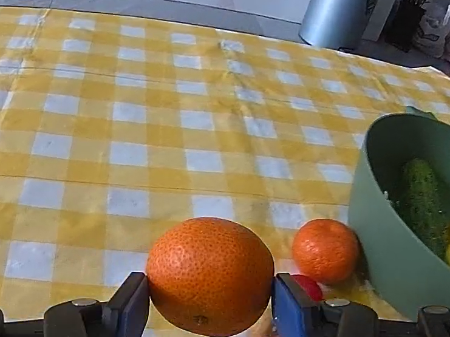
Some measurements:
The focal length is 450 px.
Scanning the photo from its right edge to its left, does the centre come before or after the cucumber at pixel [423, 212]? after
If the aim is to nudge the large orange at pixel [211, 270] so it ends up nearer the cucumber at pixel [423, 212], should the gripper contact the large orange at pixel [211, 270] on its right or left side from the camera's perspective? left
